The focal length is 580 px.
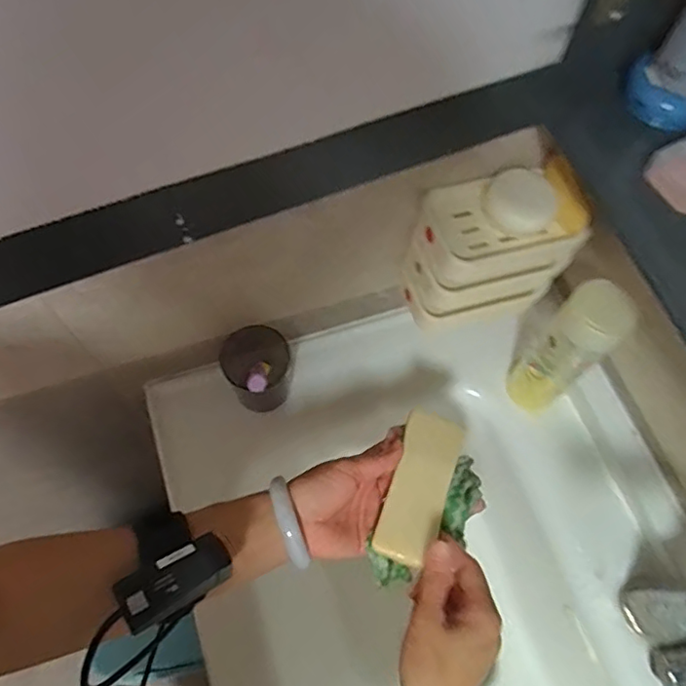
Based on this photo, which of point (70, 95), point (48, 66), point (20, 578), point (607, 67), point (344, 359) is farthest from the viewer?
point (344, 359)

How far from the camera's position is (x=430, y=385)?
27.52 inches

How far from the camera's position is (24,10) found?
0.747ft

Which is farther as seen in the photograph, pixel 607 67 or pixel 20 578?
pixel 607 67

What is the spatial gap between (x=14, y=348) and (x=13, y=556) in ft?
0.719

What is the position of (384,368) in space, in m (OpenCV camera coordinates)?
(0.050, 0.031, 0.706)

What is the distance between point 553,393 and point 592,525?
0.487 ft

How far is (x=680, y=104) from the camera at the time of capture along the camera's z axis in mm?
415

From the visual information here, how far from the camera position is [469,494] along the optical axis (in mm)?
508

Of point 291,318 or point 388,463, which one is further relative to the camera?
point 291,318

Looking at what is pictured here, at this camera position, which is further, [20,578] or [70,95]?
[20,578]

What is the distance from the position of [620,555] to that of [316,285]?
42.7 centimetres

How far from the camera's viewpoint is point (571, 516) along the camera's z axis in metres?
0.637

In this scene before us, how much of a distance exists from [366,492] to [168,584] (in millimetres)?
187

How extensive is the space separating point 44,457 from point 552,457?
1.998ft

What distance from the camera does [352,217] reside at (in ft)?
1.745

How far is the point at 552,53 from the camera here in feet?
1.177

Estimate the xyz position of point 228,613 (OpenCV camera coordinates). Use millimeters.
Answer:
(-116, 273, 586)

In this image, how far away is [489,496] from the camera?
668 millimetres

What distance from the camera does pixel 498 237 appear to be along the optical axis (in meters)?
0.527

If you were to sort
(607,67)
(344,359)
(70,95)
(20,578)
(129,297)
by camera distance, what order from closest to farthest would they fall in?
(70,95) → (20,578) → (607,67) → (129,297) → (344,359)

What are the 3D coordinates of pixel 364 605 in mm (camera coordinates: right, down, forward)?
(29, 352, 779)

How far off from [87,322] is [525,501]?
498 mm
